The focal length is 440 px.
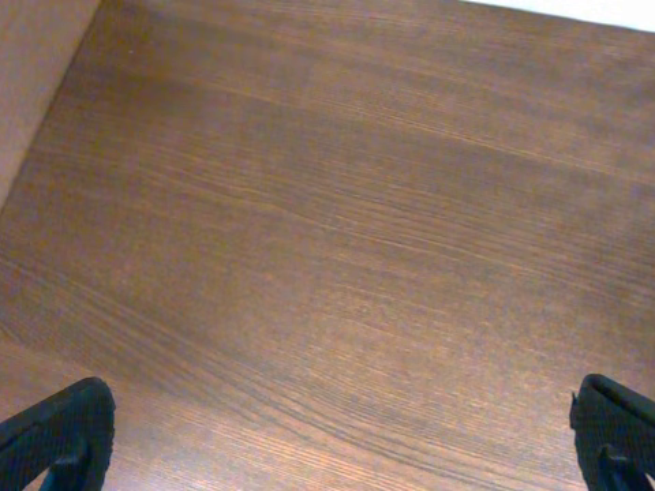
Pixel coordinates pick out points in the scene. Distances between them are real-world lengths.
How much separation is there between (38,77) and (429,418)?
492 mm

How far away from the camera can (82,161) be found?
0.45 m

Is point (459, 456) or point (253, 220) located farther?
point (253, 220)

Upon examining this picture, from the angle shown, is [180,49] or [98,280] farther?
[180,49]

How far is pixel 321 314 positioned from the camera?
1.221 feet

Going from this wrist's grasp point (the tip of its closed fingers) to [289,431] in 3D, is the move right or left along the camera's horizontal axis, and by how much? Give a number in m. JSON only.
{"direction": "left", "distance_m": 0.035}

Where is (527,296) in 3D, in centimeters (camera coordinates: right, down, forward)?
(16.2, 4.1, 34.7)

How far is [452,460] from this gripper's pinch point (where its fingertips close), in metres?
0.28

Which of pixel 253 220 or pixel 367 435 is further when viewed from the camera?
pixel 253 220

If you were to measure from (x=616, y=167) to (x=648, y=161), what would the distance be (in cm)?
2.8

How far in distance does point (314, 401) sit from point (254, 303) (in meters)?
0.10

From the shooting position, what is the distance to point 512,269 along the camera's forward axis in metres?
0.35

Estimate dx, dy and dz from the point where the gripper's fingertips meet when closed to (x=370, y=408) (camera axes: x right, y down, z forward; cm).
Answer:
(2.8, 9.5, 25.2)

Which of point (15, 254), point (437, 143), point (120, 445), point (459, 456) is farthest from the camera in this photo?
point (15, 254)

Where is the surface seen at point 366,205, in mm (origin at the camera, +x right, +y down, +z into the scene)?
(35, -35, 389)

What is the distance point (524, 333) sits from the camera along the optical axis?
0.34m

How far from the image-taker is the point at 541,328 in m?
0.34

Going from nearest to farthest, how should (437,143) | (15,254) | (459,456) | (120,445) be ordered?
(120,445), (459,456), (437,143), (15,254)

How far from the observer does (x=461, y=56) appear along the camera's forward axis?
1.344 ft

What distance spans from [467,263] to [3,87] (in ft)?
1.49

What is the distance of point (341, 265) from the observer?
1.245ft

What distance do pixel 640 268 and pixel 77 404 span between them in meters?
0.39

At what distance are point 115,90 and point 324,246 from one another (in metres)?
0.28

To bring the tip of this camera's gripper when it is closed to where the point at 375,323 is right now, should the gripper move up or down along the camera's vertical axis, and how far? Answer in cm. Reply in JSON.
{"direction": "down", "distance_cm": 3.0}

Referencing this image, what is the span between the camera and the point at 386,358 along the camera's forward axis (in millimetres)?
354

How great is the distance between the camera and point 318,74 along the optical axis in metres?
0.43

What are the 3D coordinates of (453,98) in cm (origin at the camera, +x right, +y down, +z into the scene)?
(11.7, -13.5, 40.0)
